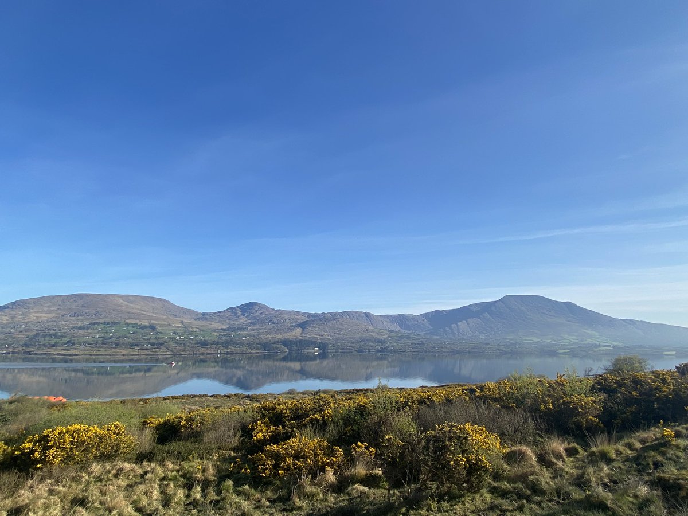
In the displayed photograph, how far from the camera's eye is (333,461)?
27.6 ft

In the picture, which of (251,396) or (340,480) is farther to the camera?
(251,396)

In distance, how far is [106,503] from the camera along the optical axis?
6.99m

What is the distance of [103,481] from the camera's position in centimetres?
797

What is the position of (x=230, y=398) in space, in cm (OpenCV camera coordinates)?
(-838, 1042, 2822)

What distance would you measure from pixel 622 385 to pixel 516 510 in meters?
11.2

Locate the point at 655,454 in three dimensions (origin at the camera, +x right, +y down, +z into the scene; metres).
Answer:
(6.82, 4.32, 8.36)

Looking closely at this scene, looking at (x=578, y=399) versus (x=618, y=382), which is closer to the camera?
(x=578, y=399)

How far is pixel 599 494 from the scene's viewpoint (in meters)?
6.45

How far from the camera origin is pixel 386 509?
6590mm

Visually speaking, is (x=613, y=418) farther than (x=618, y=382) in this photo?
No

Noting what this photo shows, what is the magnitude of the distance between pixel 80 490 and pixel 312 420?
582 centimetres

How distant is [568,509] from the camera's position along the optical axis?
20.4 feet

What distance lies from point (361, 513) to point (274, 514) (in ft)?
5.14

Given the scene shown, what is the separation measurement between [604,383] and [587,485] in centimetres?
1045

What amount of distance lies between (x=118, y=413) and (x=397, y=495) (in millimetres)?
11374

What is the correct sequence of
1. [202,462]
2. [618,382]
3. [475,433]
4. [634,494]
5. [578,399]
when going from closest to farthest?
[634,494] → [475,433] → [202,462] → [578,399] → [618,382]

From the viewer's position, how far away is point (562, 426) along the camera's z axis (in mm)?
11602

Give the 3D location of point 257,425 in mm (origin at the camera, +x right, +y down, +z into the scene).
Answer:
(-2581, 4998, 11398)

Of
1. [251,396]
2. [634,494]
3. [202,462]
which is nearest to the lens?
[634,494]

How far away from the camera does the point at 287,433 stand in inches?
426

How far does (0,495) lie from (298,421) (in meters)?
6.88

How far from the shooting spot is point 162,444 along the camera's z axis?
10.9 m
